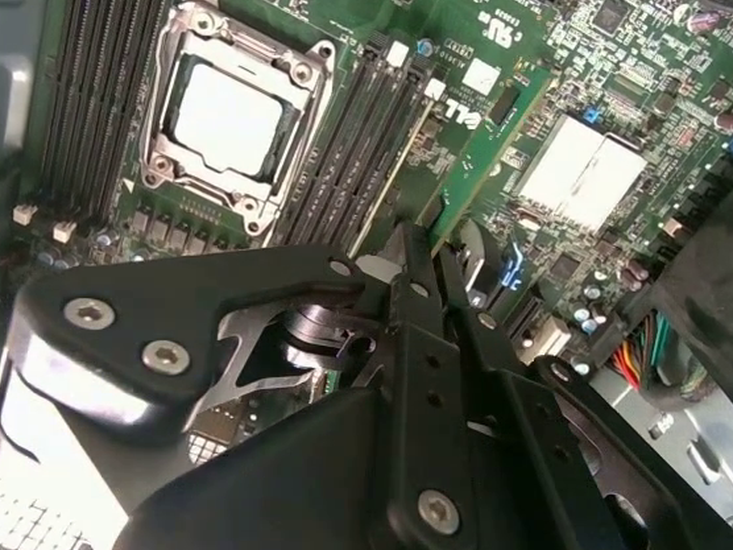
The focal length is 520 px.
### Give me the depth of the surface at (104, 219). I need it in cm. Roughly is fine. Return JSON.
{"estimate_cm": 28}

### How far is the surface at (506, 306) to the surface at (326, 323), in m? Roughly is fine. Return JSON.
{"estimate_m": 0.19}

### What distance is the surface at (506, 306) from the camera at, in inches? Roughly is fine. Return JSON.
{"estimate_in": 11}

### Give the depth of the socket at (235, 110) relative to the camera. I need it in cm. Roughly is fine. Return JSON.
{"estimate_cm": 24}

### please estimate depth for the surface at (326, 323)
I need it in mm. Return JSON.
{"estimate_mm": 114}

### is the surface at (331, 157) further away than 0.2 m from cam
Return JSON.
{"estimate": true}

